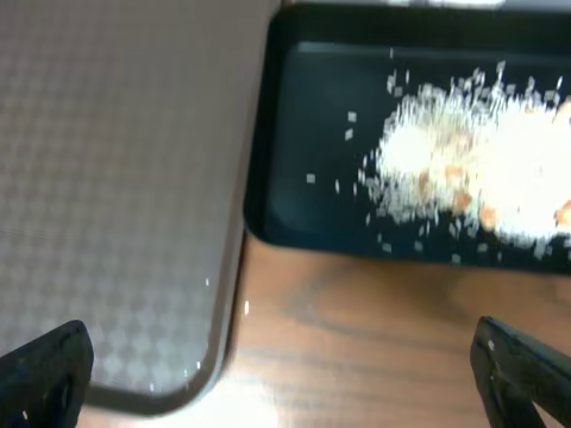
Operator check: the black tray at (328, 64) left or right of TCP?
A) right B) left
A
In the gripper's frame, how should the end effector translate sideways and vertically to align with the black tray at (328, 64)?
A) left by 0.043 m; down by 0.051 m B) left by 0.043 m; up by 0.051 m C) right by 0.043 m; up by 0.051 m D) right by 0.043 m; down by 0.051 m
C
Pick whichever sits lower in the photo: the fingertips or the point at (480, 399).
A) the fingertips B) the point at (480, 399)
B
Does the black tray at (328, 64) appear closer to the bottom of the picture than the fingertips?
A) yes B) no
B
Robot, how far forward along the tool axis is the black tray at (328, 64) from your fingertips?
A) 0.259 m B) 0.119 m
A
